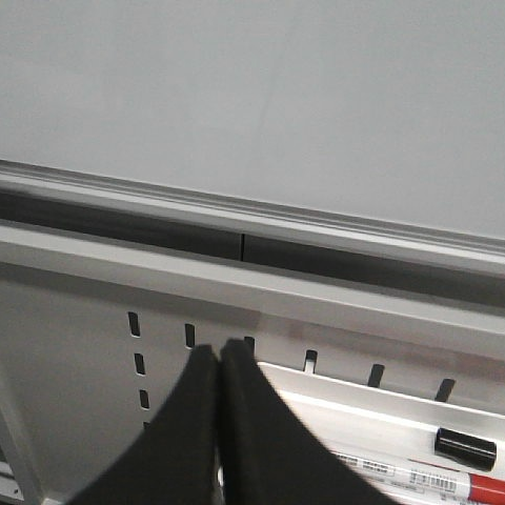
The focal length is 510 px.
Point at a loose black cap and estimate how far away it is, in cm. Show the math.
Location: (465, 447)
Edge pixels: (461, 463), (469, 436)
Apparent size = √((469 - 461)² + (463 - 436)²) = 28 px
Actual size ≈ 1.7 cm
Depth = focal length × actual size / apparent size = 510 × 1.7 / 28 = 31.0 cm
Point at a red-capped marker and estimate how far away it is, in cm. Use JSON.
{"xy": [428, 479], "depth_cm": 29.9}
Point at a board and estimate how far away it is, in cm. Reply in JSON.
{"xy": [249, 95], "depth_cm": 23.2}
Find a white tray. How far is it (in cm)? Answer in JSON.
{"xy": [386, 422], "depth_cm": 33.2}
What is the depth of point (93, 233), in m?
0.314
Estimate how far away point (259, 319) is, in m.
0.320
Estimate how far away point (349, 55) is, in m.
0.211
